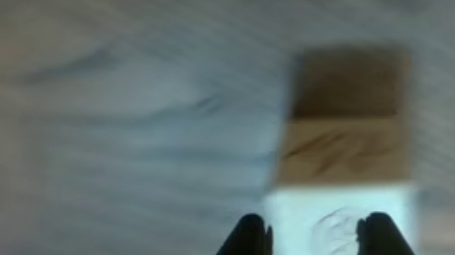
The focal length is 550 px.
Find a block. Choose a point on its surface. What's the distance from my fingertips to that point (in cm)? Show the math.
Where the fingertips would meet: at (300, 244), depth ≈ 9.5 cm
Block: at (343, 176), depth ≈ 12.2 cm
Forward = object depth − fingertip depth = 12.2 − 9.5 = 2.7 cm
Right of the fingertips ≈ 0.9 cm
Down from the fingertips ≈ -0.6 cm
Distance = √(forward² + right² + down²) = √(2.7² + 0.9² + (-0.6)²) = 2.9 cm
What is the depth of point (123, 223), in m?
0.165
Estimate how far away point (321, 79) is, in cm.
13.9
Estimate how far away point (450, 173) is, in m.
0.146
